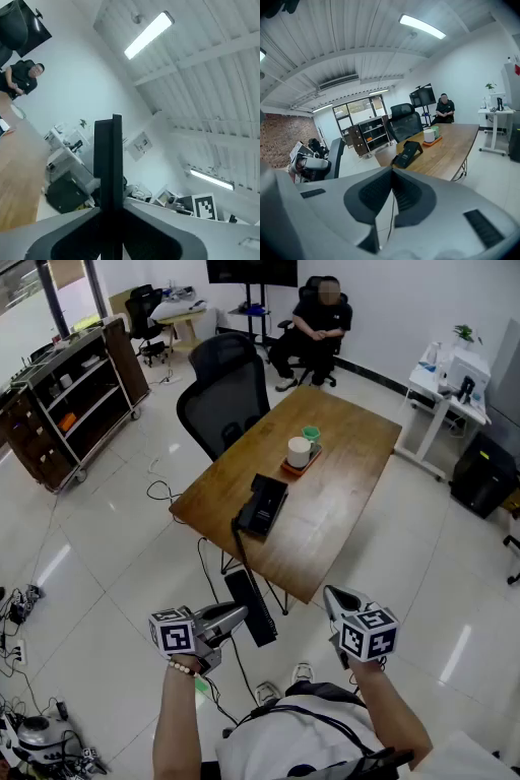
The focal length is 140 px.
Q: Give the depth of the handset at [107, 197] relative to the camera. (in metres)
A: approximately 0.10 m
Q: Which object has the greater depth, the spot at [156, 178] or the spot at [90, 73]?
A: the spot at [156, 178]
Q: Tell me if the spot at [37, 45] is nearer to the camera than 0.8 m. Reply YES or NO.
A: NO
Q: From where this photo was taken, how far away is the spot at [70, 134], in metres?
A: approximately 1.77 m
